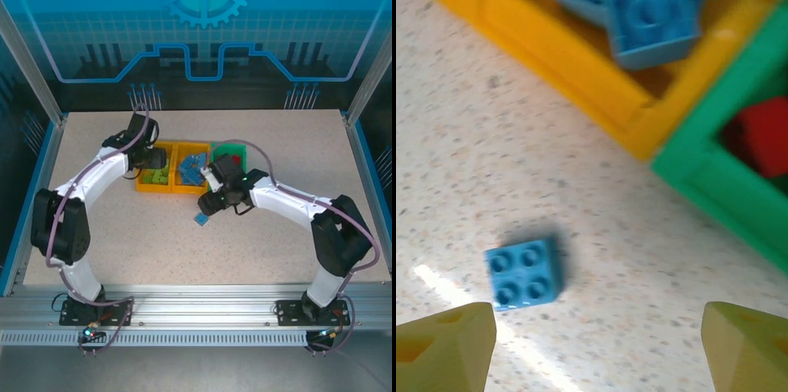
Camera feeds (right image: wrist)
How wide does the small blue two-by-two lego seen at <524, 273> measure (cm)? A rough figure will do. Return JSON.
Answer:
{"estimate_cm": 4}
Tell me how far it is between the small blue two-by-two lego seen at <524, 273> and the green container seen at <755, 212>. I need it in cm. A rough figure will do. Return JSON.
Answer:
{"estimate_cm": 11}
